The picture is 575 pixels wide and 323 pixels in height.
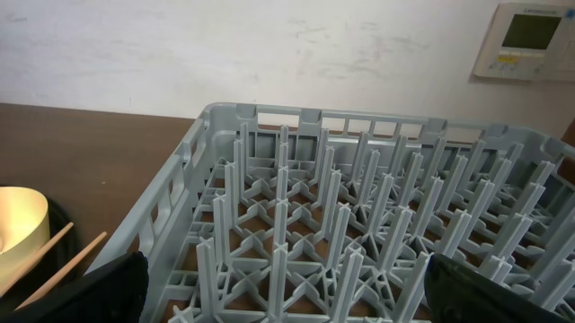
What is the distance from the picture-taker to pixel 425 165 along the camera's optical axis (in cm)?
45.5

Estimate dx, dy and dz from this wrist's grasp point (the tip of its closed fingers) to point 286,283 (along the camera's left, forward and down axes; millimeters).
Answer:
(-1, 174, 79)

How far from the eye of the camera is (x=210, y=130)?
406mm

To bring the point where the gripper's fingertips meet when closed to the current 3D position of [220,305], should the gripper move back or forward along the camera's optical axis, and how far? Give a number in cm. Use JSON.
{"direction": "forward", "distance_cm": 14.7}

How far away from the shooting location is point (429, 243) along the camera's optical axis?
0.32m

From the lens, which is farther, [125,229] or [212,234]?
[212,234]

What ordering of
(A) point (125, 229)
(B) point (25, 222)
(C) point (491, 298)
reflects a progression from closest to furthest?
(C) point (491, 298) < (A) point (125, 229) < (B) point (25, 222)

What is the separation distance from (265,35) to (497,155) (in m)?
0.44

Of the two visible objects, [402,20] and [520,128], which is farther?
[402,20]

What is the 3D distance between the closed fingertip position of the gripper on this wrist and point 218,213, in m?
0.17

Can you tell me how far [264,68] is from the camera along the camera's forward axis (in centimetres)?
57.4

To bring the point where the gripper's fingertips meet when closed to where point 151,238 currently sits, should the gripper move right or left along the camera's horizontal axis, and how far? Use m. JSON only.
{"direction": "left", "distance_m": 0.106}

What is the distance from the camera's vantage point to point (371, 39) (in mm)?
548

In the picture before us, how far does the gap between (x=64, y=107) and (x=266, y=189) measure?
532 mm

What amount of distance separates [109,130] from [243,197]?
0.35m

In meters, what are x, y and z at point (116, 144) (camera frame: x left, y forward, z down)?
(0.293, 0.504, -0.029)

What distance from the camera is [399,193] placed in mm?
383

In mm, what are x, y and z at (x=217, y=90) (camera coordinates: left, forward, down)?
(137, 597, -144)

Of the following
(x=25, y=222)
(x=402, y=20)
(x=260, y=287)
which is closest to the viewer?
(x=260, y=287)

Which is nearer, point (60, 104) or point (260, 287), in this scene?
point (260, 287)

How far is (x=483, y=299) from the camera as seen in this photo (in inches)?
2.66

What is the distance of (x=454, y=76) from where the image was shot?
1.900ft

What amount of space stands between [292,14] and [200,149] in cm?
32.2

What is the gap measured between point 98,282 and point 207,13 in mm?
556

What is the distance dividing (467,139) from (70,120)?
2.366ft

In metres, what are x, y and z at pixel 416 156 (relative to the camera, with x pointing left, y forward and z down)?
(-0.162, 0.358, -0.005)

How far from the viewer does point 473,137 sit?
0.45m
